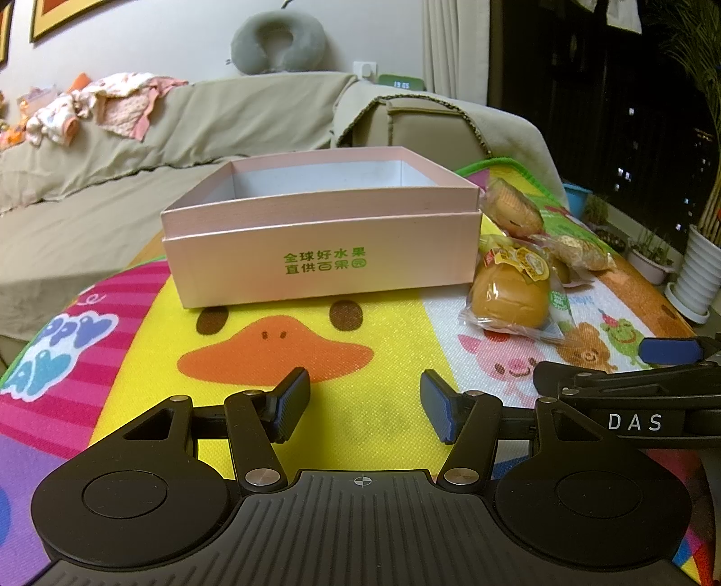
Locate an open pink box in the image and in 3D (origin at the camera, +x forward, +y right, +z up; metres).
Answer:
(320,235), at (0.187, -0.023, 0.035)

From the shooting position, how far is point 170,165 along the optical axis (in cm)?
90.3

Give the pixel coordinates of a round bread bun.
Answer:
[511,299]

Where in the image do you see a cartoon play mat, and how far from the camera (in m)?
(383, 325), 0.207 m

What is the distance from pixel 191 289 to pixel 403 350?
5.43 inches

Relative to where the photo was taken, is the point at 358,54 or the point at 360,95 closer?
the point at 360,95

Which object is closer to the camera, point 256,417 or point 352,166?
point 256,417

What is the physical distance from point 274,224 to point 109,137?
1.117 meters

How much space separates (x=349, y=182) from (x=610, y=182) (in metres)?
2.755

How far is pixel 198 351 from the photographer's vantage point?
17.9 cm

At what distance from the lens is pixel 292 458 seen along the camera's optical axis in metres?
0.130

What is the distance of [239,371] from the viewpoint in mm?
170

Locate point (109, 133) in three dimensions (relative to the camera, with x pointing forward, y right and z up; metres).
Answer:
(0.787, -0.840, 0.543)

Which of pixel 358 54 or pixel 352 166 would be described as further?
pixel 358 54

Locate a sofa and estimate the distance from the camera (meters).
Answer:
(134, 149), 0.840 meters

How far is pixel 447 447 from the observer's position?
137 mm

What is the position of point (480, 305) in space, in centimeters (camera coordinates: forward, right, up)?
(19.7, 7.2, -0.6)

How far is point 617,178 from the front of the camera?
77.63 inches

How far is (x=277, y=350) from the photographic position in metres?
0.186

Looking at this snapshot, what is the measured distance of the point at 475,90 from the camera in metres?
0.710

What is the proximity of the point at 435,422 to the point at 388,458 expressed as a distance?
29 millimetres
